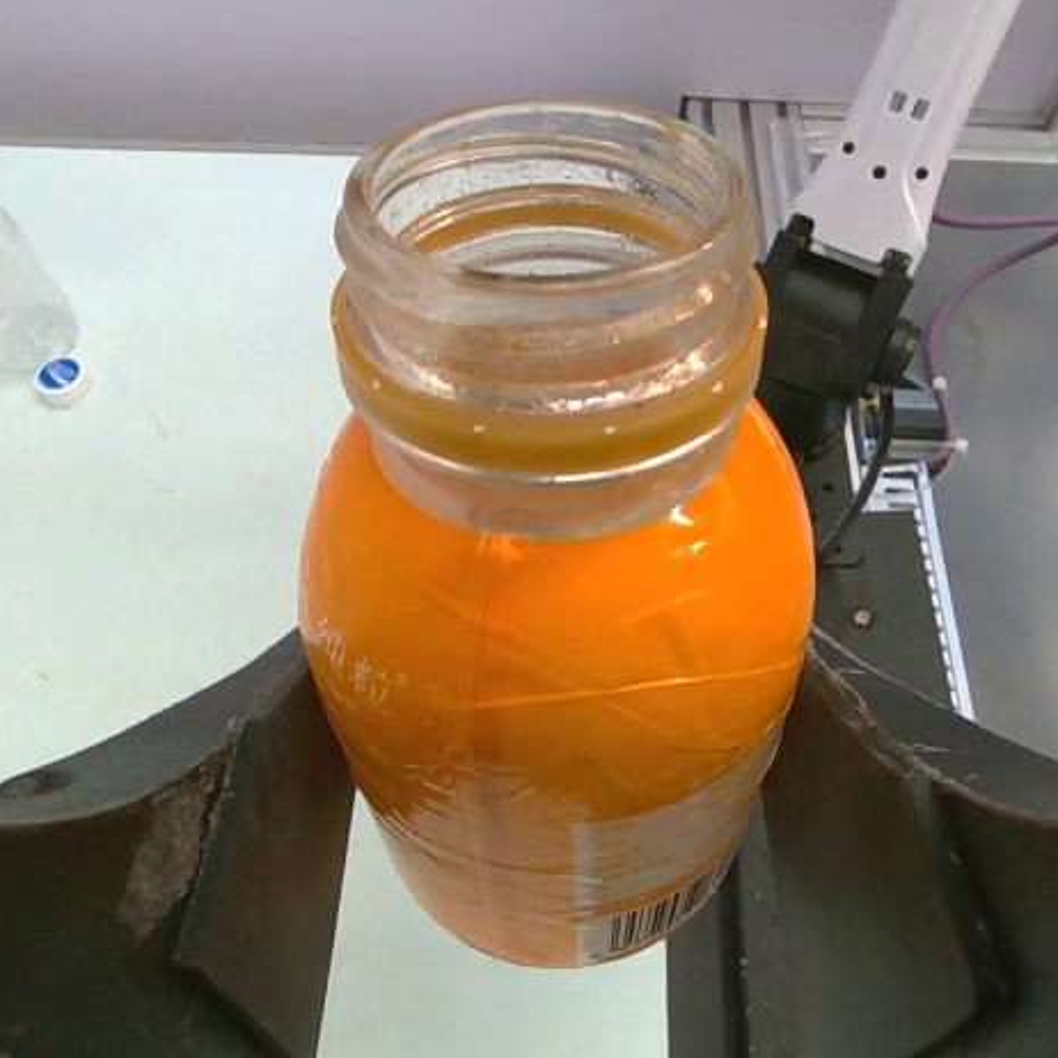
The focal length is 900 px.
1. What's the grasp width for the bottle at pixel x=557, y=564? (Unit: centimeters)
5.6 cm.
2. I'd like to know the distance between the cap at pixel x=65, y=381 and the bottle at pixel x=557, y=564. (Unit: centimeters)
56.0 cm.
3. Find the depth of the cap at pixel x=65, y=381. (Unit: centimeters)
54.3 cm.
